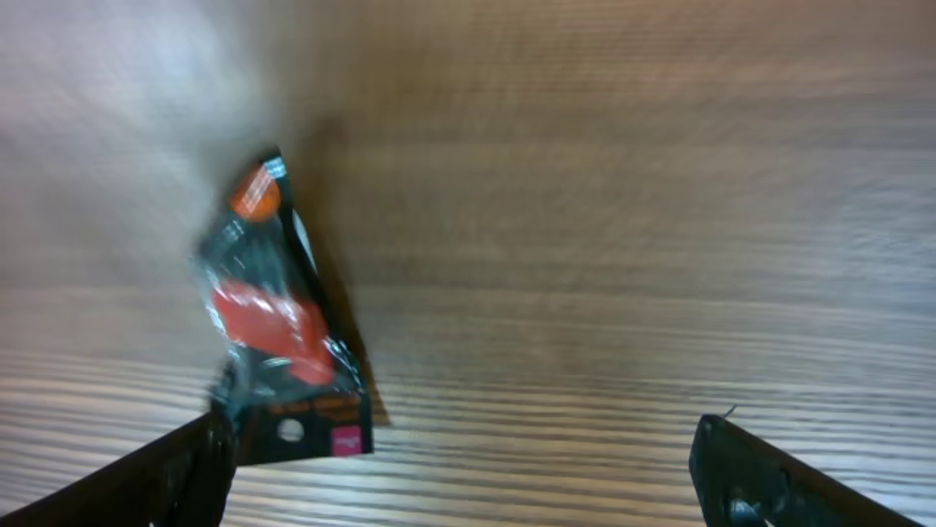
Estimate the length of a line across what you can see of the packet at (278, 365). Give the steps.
Real span: about 12.1 cm
Endpoints: (220, 208), (312, 456)
Apparent span = sqrt((312 - 220)^2 + (456 - 208)^2) = 265 px
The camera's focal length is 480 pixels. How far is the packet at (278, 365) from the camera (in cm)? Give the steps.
Depth = focal length * real span / apparent span = 480 * 12.1 / 265 = 21.9 cm
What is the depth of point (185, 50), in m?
0.219
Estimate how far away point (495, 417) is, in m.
0.220
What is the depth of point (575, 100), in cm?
19.7
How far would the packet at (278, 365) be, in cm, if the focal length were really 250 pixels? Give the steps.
Depth = focal length * real span / apparent span = 250 * 12.1 / 265 = 11.4 cm
